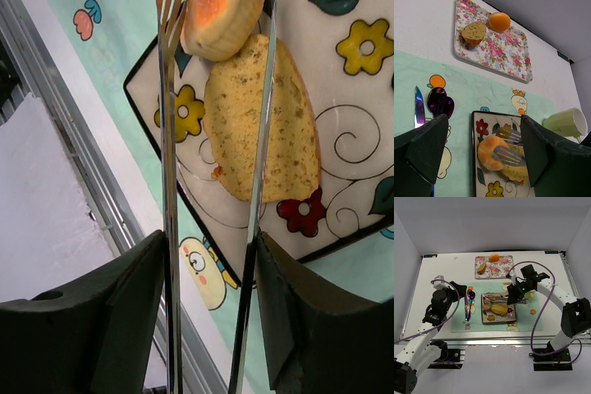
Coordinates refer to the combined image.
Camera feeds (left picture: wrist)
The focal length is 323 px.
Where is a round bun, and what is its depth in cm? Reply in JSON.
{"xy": [220, 25], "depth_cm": 18.8}
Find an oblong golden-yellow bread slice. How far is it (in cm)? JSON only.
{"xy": [237, 121], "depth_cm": 22.5}
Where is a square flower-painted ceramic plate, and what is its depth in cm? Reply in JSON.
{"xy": [388, 107], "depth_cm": 19.9}
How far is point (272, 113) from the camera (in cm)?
21.2
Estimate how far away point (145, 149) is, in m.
0.313
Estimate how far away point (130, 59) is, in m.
0.300
